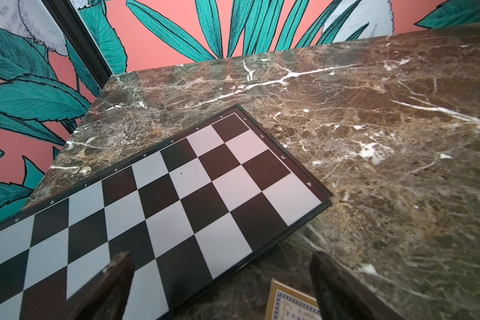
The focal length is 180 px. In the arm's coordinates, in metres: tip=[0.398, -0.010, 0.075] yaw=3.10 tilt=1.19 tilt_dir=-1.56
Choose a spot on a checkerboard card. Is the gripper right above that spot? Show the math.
Checkerboard card: pixel (206, 199)
Spot straight below the gripper: (227, 274)
Offset right in the image ~ -0.015 m
Offset up in the image ~ 0.051 m
Image right, in the arm's axes = (cos(yaw), sin(yaw)) = (cos(3.10), sin(3.10)) = (-0.999, 0.042)
Image up, in the arm's axes = (-sin(yaw), cos(yaw)) = (-0.042, -0.999)
Move = offset right * image right + offset up * image up = -0.015 * (-0.999, 0.042) + 0.051 * (-0.042, -0.999) = (0.013, -0.052) m
Target = tip + move = (0.398, -0.010) + (0.013, -0.052) = (0.411, -0.062) m
Distance to move = sqrt(0.013**2 + (-0.052)**2) = 0.054 m
Lined up (within 0.02 m)? 0.054 >= 0.02, so no
